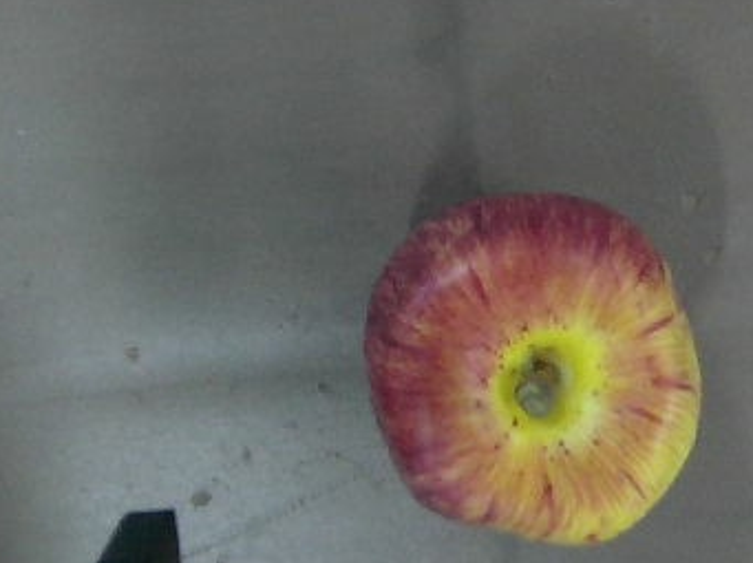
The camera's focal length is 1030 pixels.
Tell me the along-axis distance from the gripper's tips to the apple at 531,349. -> 3.0 centimeters
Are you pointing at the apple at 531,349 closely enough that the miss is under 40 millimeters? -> Yes
